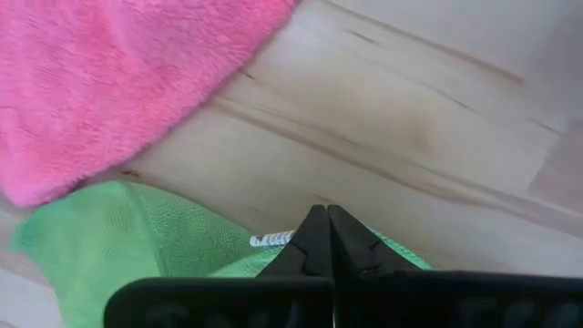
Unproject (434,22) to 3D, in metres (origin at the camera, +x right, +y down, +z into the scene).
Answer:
(0.070, -0.072, 0.146)

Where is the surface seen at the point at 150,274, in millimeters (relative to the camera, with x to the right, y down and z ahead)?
(-85, 65, 175)

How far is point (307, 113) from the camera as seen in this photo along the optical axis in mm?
162

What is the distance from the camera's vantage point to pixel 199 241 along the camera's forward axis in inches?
6.74

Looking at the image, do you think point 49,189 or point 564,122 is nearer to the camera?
point 564,122

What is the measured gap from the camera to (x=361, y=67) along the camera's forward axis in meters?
0.15

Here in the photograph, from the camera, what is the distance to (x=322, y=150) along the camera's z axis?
6.53 inches

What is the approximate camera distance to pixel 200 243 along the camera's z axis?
0.17 metres

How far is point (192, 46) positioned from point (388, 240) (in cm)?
14.7

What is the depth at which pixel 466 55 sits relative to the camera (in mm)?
149

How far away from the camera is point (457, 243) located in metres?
0.17

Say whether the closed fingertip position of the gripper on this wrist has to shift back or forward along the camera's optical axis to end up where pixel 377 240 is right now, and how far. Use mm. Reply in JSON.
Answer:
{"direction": "back", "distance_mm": 34}

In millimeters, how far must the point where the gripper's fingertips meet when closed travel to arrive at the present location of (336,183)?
63

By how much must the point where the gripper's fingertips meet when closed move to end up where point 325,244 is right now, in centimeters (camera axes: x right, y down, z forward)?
(-0.2, 0.2, -3.2)

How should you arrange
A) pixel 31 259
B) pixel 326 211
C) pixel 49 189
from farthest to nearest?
pixel 31 259 > pixel 49 189 > pixel 326 211

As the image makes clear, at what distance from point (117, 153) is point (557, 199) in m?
0.24

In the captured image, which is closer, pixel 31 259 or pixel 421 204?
pixel 421 204

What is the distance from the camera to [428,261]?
17.6cm

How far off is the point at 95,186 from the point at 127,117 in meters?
0.05

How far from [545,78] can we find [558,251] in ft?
0.32

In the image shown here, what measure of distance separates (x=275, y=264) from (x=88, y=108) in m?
0.16

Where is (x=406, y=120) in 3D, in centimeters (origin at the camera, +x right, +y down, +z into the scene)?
(6.1, -2.4, 15.8)

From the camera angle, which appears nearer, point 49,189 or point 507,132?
point 507,132

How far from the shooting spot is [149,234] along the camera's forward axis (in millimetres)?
173

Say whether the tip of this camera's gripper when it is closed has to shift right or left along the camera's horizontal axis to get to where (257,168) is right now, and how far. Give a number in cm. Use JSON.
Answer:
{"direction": "left", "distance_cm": 3.1}

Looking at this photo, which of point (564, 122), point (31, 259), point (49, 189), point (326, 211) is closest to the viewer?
point (326, 211)

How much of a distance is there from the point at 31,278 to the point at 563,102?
0.34m
